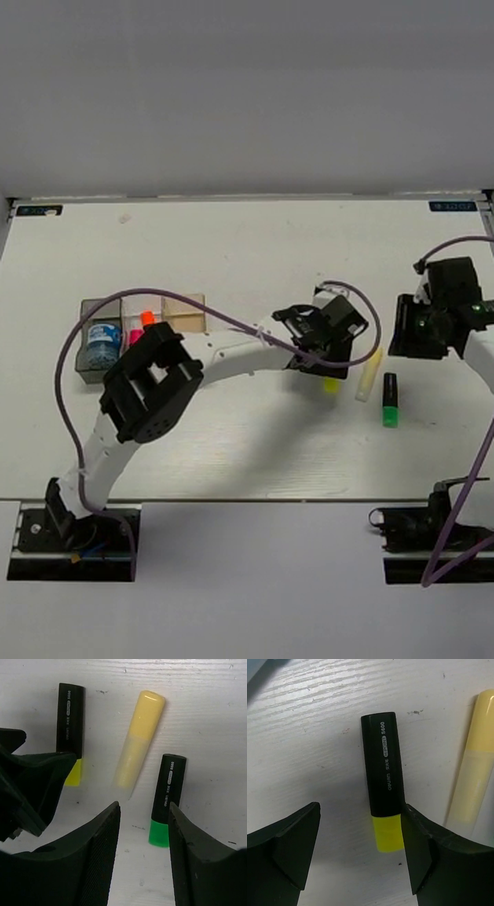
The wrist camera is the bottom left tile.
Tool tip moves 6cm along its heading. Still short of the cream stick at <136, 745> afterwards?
yes
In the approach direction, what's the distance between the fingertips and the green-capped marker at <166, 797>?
The green-capped marker at <166, 797>: 5.5cm.
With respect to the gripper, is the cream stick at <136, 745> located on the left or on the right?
Left, no doubt.
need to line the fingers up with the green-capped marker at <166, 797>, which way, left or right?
It's right for the green-capped marker at <166, 797>.
